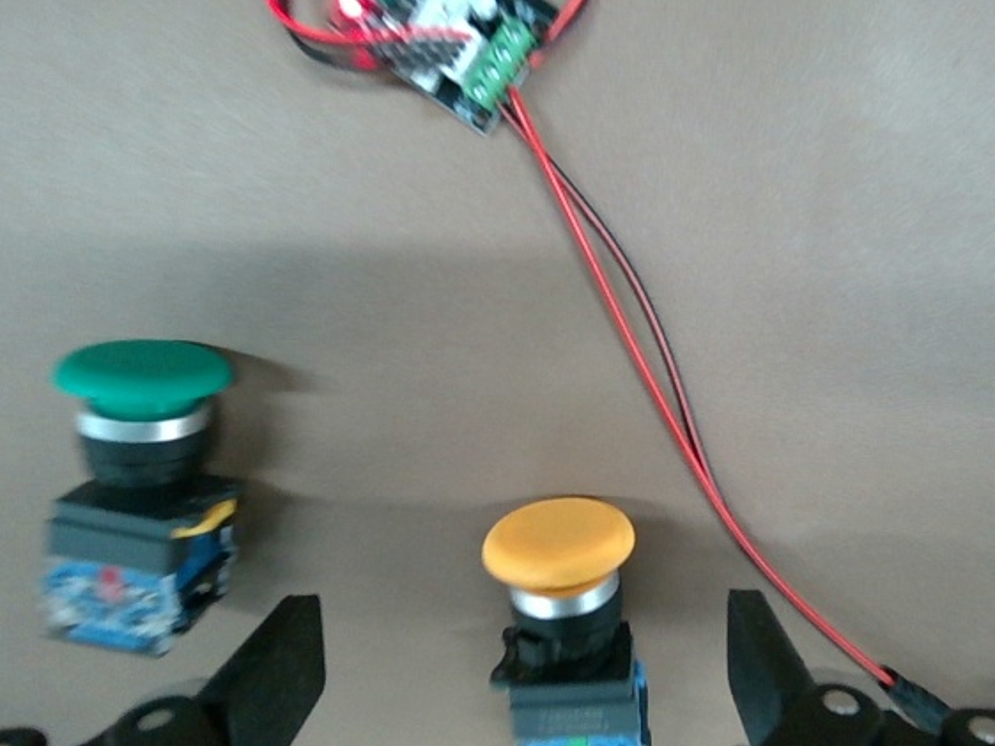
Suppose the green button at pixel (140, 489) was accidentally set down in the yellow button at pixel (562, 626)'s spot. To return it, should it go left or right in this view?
left
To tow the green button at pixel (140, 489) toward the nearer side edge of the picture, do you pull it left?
yes
